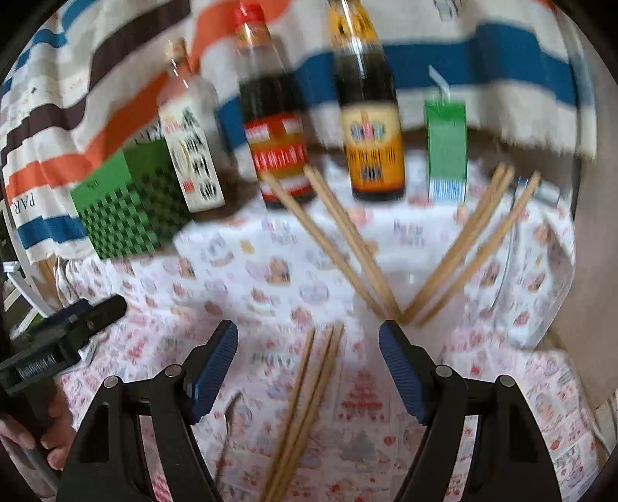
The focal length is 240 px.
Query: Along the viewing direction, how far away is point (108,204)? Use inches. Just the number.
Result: 8.5
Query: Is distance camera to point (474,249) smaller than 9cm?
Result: nope
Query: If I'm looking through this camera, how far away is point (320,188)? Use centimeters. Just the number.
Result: 21.2
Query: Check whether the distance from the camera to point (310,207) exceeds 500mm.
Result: nope
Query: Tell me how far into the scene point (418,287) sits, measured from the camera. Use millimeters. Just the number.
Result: 222
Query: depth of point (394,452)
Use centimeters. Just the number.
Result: 14.5
